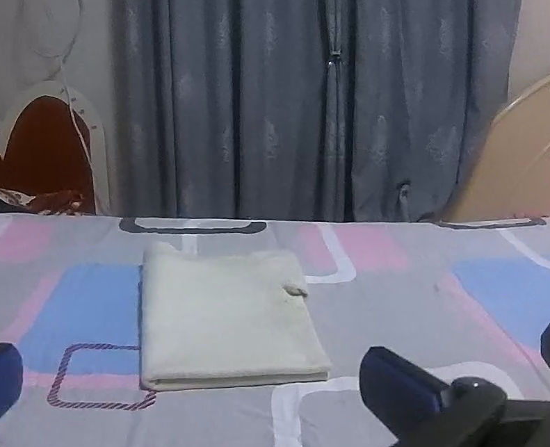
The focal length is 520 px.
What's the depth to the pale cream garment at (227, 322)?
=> 0.57 m.
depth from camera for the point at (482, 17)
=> 1.51 m.
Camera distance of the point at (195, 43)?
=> 1.54 m.
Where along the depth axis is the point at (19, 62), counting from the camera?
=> 1.60 m.
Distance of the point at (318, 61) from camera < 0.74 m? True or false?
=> False.
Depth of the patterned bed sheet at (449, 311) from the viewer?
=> 0.68 m.
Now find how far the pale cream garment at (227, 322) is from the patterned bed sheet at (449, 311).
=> 0.32 m.
